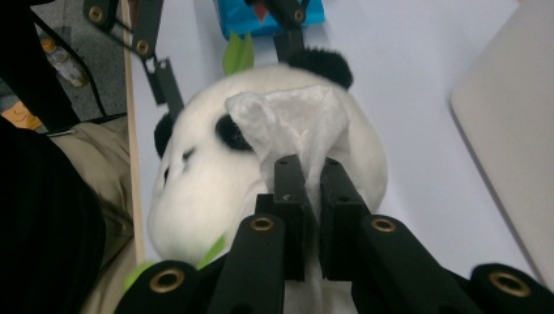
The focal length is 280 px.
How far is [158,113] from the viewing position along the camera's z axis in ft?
0.963

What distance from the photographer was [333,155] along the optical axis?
11.4 cm

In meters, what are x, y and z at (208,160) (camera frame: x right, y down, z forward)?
(-0.029, 0.001, 0.123)

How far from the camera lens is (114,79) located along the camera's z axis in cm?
117.3

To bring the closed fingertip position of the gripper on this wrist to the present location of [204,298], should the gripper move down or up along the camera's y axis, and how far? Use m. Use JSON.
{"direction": "down", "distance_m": 0.021}

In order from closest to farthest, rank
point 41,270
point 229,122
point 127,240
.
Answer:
point 229,122 → point 41,270 → point 127,240

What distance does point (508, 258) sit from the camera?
0.779 feet

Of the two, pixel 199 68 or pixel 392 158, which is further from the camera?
pixel 199 68

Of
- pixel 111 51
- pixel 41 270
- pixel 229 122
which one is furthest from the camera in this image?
pixel 111 51

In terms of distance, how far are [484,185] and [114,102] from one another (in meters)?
1.231

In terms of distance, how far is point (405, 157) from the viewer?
10.89 inches

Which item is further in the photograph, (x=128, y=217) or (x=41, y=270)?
(x=128, y=217)

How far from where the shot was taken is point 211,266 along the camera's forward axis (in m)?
0.066

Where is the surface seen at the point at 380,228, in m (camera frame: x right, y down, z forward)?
(0.025, 0.017, 0.069)

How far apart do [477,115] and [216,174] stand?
0.852ft

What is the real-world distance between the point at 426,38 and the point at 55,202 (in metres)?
0.468

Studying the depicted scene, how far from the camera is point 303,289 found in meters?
0.084

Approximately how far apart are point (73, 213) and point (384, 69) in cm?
38.9

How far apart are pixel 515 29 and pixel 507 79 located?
36 mm

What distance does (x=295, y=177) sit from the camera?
88 mm

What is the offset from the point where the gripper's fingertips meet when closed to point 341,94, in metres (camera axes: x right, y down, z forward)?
(0.018, -0.035, 0.006)

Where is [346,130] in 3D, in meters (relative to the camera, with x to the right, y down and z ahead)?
(0.027, -0.011, 0.109)

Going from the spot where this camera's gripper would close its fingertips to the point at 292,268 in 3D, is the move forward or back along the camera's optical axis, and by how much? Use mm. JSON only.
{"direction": "back", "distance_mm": 33}

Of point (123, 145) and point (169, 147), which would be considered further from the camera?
point (123, 145)

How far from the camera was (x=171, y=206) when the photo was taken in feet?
0.401

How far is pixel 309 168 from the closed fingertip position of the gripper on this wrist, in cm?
1.4

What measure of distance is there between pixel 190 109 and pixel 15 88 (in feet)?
1.619
